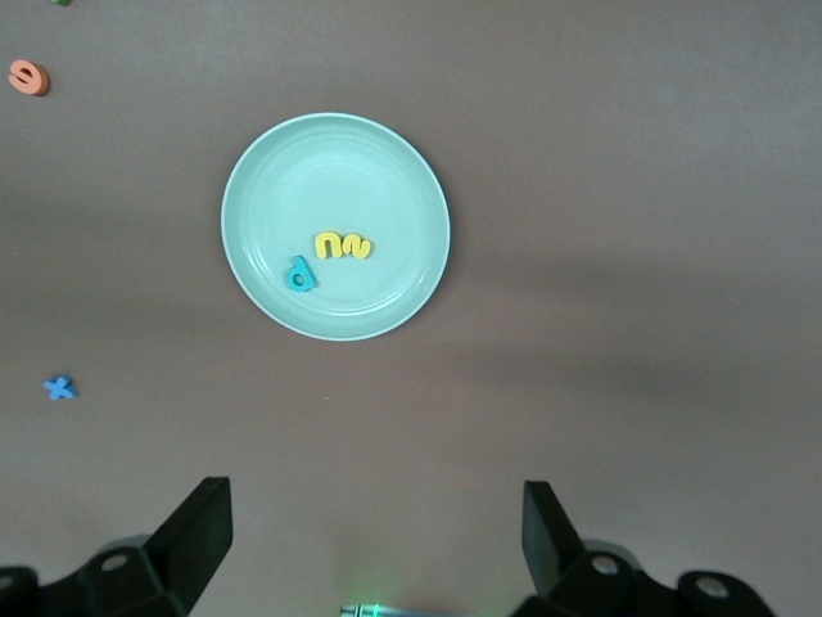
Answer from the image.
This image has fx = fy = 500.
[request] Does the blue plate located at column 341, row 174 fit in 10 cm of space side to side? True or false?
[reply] False.
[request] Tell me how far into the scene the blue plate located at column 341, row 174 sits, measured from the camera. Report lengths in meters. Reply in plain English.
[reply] The depth of the blue plate located at column 341, row 174 is 0.432 m.
